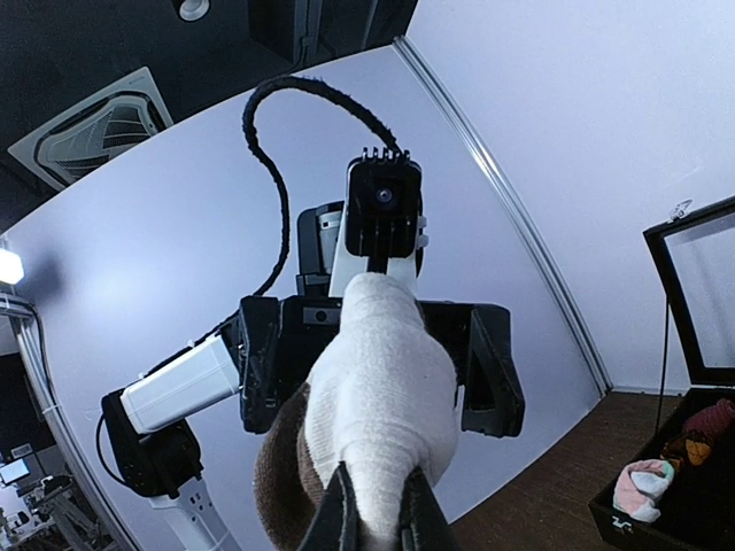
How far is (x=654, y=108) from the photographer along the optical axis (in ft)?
1.34

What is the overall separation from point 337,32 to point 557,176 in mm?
2334

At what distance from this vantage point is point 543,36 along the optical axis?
20.16 inches

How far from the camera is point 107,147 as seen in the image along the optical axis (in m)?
1.81

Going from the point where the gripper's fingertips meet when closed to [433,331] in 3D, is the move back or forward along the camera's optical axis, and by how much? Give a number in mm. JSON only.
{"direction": "forward", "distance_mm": 107}

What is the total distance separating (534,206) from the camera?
749 millimetres

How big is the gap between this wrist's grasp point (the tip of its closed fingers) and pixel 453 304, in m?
0.12

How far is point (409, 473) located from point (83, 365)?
749mm

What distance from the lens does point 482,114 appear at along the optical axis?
0.75 meters

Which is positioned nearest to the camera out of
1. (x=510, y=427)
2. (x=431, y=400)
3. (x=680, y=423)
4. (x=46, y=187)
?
(x=431, y=400)

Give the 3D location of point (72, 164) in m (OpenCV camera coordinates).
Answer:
(-1.707, -0.613, 1.697)

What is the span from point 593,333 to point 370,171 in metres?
0.75

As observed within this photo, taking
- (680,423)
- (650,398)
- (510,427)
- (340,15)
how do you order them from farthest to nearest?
(340,15)
(650,398)
(680,423)
(510,427)

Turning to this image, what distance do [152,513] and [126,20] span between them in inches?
96.27

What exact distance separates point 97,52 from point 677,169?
8.572ft

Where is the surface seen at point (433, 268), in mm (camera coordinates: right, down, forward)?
(115, -9, 737)

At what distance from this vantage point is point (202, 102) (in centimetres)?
226.6

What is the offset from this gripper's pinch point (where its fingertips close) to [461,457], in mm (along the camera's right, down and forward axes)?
(167, 301, 588)

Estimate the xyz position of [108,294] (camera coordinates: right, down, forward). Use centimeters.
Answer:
(-49.2, 4.1, 60.9)

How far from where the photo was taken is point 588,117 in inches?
20.57

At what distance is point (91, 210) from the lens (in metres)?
0.62

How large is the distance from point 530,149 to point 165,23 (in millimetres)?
2383

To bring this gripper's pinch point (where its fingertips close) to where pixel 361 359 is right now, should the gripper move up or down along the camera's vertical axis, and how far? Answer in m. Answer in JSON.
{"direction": "up", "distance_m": 0.031}

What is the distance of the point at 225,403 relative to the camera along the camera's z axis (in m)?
0.62

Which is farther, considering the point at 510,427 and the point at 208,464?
the point at 208,464

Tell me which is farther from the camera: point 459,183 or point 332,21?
point 332,21

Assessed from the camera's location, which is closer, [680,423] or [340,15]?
[680,423]
